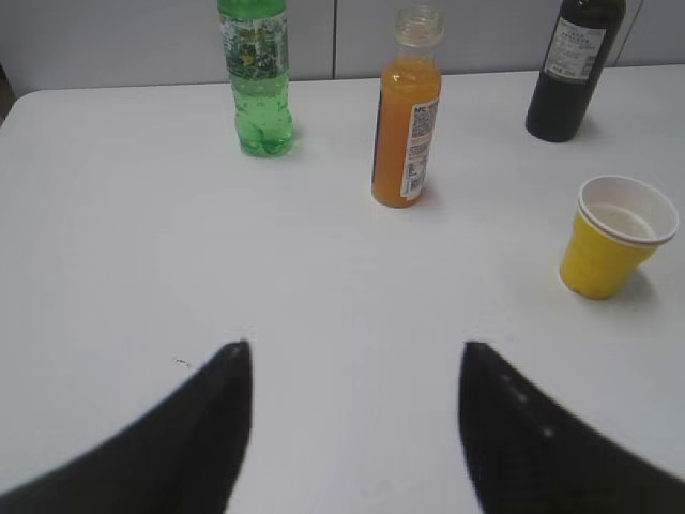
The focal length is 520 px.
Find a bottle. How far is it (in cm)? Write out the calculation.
Position in the image: (589, 24)
Endpoints: (546, 57), (599, 75)
Apparent size = √((599 - 546)² + (75 - 57)²) = 56 px
Real size ≈ 5.6 cm
Depth = focal length × real size / apparent size = 520 × 5.6 / 56 = 52.0 cm
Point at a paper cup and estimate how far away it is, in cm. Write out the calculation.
Position in the image: (626, 218)
Endpoints: (607, 296), (636, 180)
Apparent size = √((636 - 607)² + (296 - 180)²) = 120 px
Real size ≈ 9.8 cm
Depth = focal length × real size / apparent size = 520 × 9.8 / 120 = 42.5 cm
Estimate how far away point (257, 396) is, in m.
0.375
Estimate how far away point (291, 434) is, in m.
0.357
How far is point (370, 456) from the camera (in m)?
0.350
